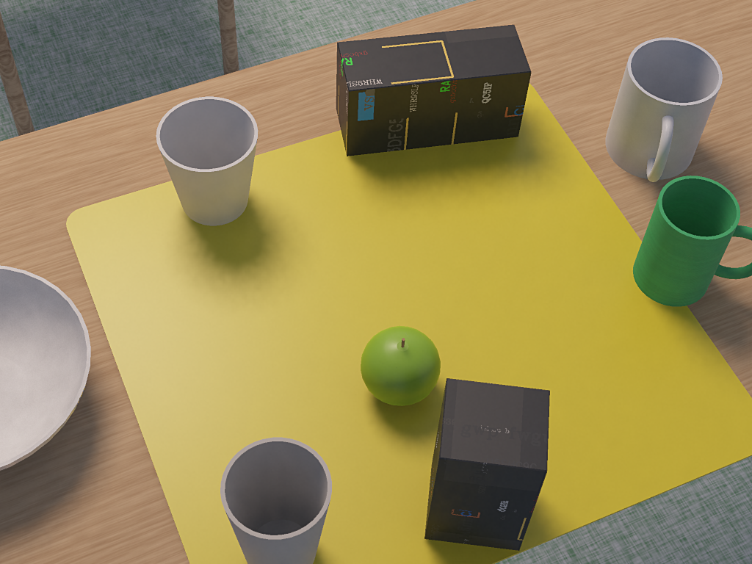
Seen from the camera, which is farther off, the cup at [277, 500] or the box at [430, 89]? Answer in JSON.
Answer: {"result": "box"}
How far does the camera sit from the mug at [659, 121] in cm? Roughly is fine. Answer in JSON.
Answer: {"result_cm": 106}
Ranking the spot at [401, 259] and the spot at [429, 520] by distance from the camera, which comes out farther? Answer in JSON.
Answer: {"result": "spot at [401, 259]"}
Does the spot at [73, 296] sit beyond the 200cm mark from the camera? Answer in JSON.
Answer: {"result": false}
What's the camera depth reading for the spot at [410, 126] in cm? Roughly is fine. Answer in JSON.
Answer: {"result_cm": 110}
The spot at [712, 352] or the spot at [477, 414], farther from camera? Answer in JSON.
Answer: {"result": "spot at [712, 352]"}
